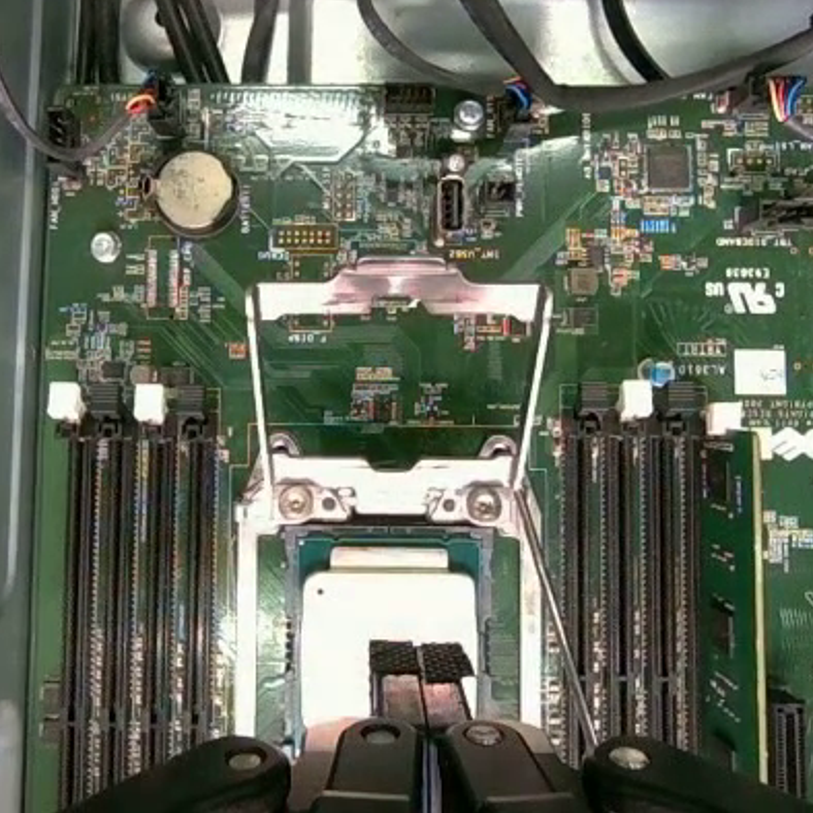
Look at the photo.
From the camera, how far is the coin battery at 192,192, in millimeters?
208 millimeters.
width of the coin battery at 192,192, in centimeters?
Roughly 2.1 centimeters.
